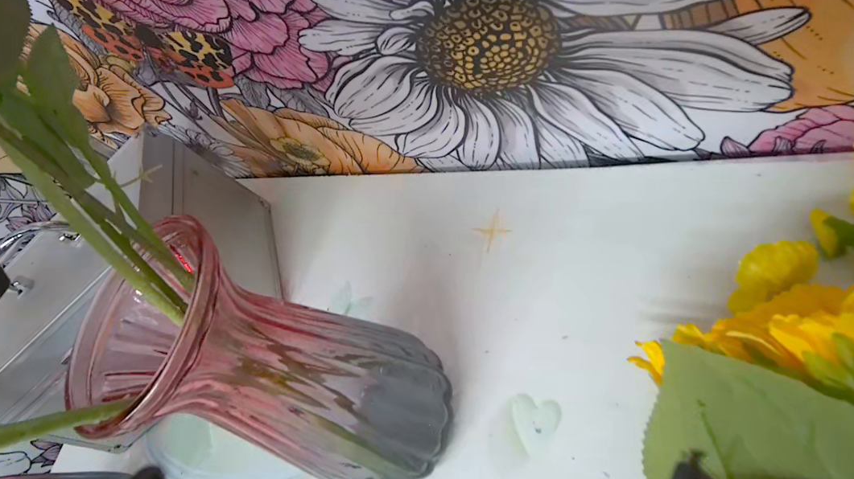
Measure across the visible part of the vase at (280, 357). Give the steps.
True size ≈ 22.3 cm
Edges: (87, 316), (450, 394)
Size in the image = √((450 - 87)² + (394 - 316)²) = 371 px
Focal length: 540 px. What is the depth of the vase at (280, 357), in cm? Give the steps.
Distance = focal length · true size / size in the image = 540 · 22.3 / 371 = 32.5 cm
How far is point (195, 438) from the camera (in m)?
0.523
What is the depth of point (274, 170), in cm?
64.0
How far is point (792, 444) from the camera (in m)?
0.208
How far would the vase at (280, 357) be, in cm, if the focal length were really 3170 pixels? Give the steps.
Distance = focal length · true size / size in the image = 3170 · 22.3 / 371 = 190.5 cm
